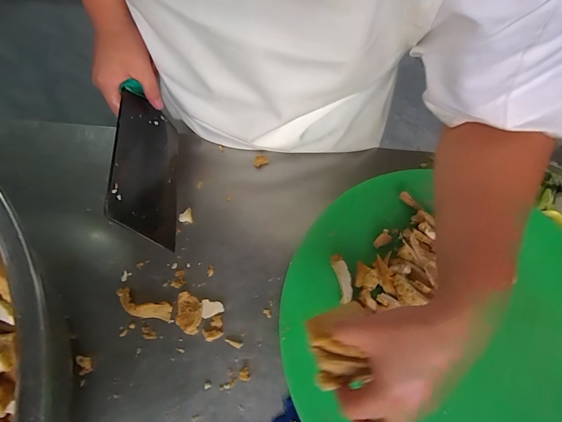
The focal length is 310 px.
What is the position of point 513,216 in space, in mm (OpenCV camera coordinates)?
(187, 5, 250)

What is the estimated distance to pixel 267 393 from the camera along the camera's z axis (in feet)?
1.24

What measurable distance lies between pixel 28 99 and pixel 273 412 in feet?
6.72

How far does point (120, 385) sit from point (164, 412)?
0.07 metres

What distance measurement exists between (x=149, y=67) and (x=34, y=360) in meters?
0.31

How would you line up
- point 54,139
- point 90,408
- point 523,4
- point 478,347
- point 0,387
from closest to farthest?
point 523,4, point 478,347, point 0,387, point 90,408, point 54,139

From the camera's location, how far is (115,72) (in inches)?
13.33

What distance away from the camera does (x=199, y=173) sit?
0.47 m

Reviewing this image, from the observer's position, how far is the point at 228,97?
11.15 inches

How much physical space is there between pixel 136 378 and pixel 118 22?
0.41 metres

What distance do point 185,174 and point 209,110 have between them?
0.16 meters

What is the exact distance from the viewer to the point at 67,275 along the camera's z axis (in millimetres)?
408

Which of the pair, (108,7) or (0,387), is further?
(108,7)

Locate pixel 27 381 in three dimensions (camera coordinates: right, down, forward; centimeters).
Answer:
(-17.7, 11.9, 21.4)

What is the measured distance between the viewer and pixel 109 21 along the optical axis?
13.16 inches

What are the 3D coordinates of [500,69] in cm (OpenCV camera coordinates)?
(14.4, -9.3, 20.5)

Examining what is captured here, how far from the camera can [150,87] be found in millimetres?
366

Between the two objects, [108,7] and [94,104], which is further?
[94,104]

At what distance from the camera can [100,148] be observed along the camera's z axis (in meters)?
0.49

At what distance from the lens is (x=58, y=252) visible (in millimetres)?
411

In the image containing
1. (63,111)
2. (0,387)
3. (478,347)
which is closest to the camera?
(478,347)

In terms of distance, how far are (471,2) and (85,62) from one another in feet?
7.79
